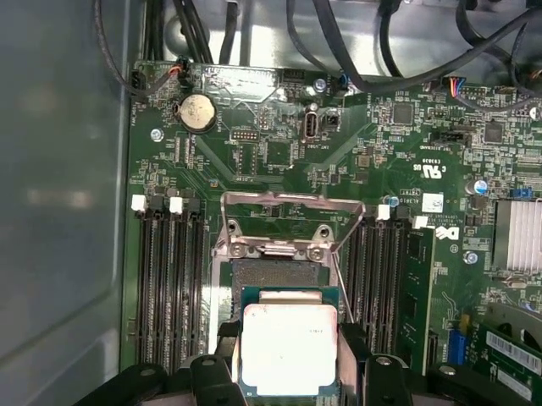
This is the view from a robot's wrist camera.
How far off is the open socket at <278, 271> from the cpu at <288, 359>?
A. 6.1 cm
B. 13.0 cm
C. 2.9 cm
A

depth from camera for the spot at <258, 356>
A. 14.4 cm
B. 27.8 cm
C. 3.9 cm
D. 7.5 cm
A

Is the open socket at <278, 271> farther from the camera than the cpu at <288, 359>, or is it the other way around?
A. the cpu
B. the open socket
B

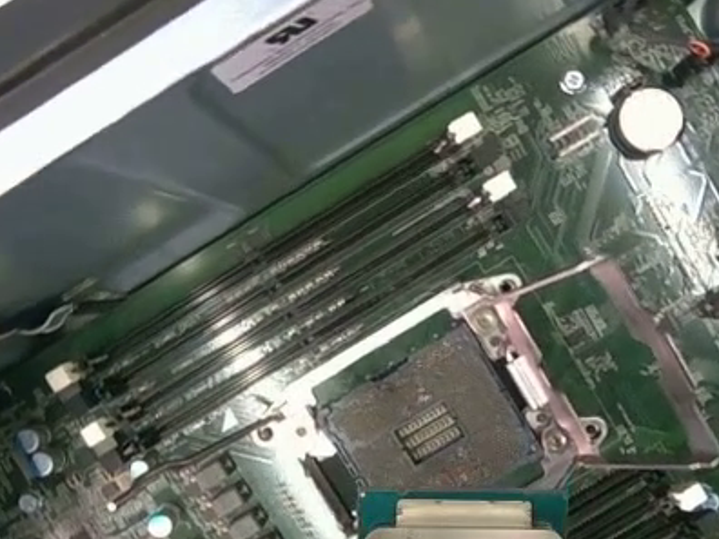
How far off is the spot at <400, 245> from the spot at <629, 518>?
A. 11.8 cm
B. 51.6 cm
C. 5.7 cm
D. 24.7 cm
A

depth from camera for the open square socket at <418, 421>
A. 49.6 cm
B. 11.2 cm
C. 104.4 cm
D. 23.5 cm
D

Is the spot at <316, 9> farther from the camera than the spot at <629, 518>, or is it the other way around?
A. the spot at <629, 518>
B. the spot at <316, 9>
A

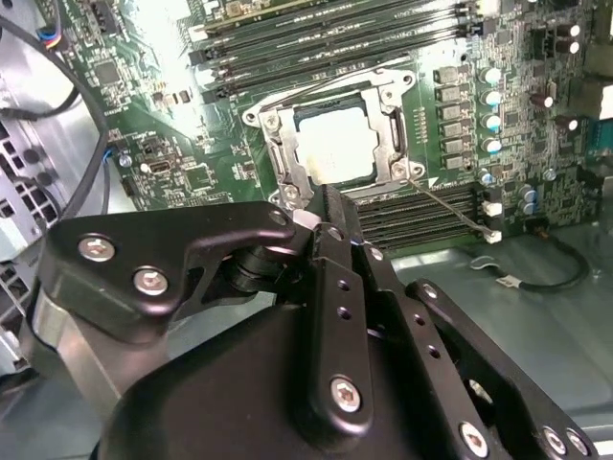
How far off is the cpu at <335, 144> from the spot at <257, 189>?
A. 6.1 cm
B. 4.1 cm
A

depth from camera for the spot at <495, 183>
A. 51.8 cm
B. 24.5 cm
B

Is the cpu at <335, 144> farther from the camera than the spot at <477, 383>, or is it the other way around?
A. the cpu at <335, 144>
B. the spot at <477, 383>
A

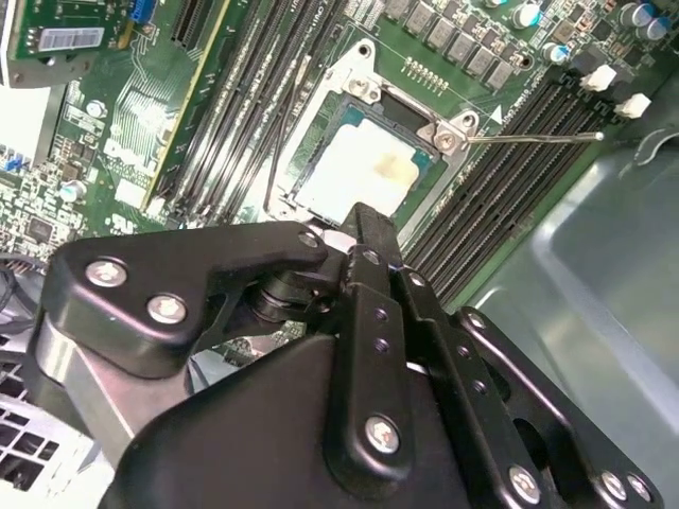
How far off is the spot at <571, 157> from the spot at <104, 258>?
A. 10.6 cm
B. 19.8 cm
B

depth from camera for the spot at <571, 157>
A. 19.4 cm
B. 11.9 cm
A

Is the spot at <317, 210> farther from the camera than the spot at <104, 258>, or is it the other way around?
A. the spot at <317, 210>
B. the spot at <104, 258>
A

